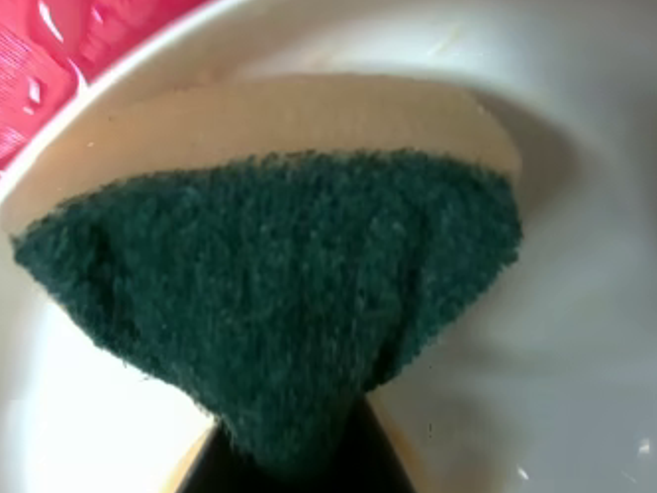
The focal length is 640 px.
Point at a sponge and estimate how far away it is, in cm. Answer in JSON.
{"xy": [264, 264], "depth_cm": 7.3}
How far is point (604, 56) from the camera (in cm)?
8.9
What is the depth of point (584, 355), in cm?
10.3
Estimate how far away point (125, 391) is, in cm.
10.3
